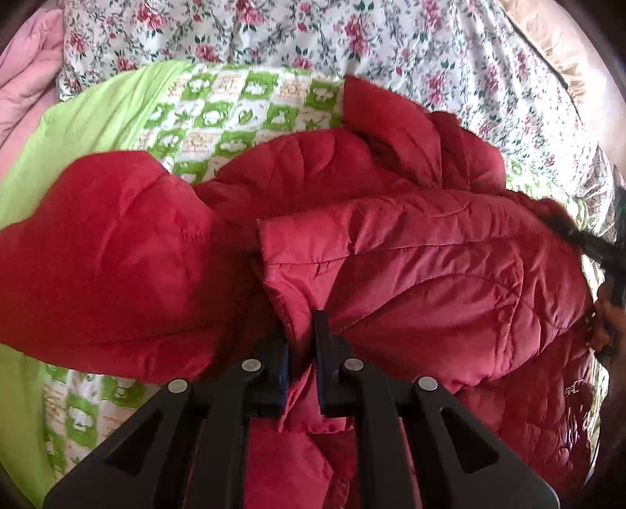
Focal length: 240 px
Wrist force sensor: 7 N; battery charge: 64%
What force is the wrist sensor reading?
7 N
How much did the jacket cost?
Can't tell from the photo.
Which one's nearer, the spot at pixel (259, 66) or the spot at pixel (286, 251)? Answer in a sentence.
Measured from the camera, the closer of the spot at pixel (259, 66) and the spot at pixel (286, 251) is the spot at pixel (286, 251).
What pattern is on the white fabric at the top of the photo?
It has a floral pattern of pink or red flowers with leaves.
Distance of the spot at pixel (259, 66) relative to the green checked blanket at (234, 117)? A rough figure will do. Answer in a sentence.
The segment joining the green checked blanket at (234, 117) and the spot at pixel (259, 66) has a length of 103 millimeters.
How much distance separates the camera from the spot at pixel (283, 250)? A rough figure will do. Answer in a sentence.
In this image, the depth of the spot at pixel (283, 250) is roughly 108 millimeters.
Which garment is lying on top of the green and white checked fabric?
Jacket
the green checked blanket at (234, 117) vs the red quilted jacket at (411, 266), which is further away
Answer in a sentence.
Comparing the green checked blanket at (234, 117) with the red quilted jacket at (411, 266), the object at greater depth is the green checked blanket.
